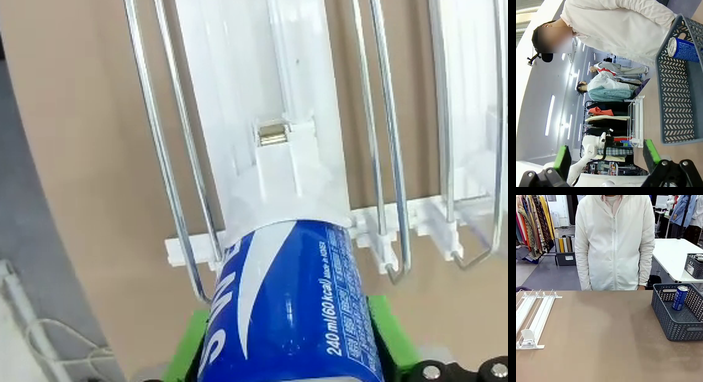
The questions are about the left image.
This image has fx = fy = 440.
* **distance camera to the spot at pixel (62, 26):** 0.20 m
* **distance camera to the spot at pixel (430, 379):** 0.09 m
* **distance camera to the blue can at (291, 344):** 0.10 m
* **distance camera to the spot at pixel (454, 79):** 0.20 m
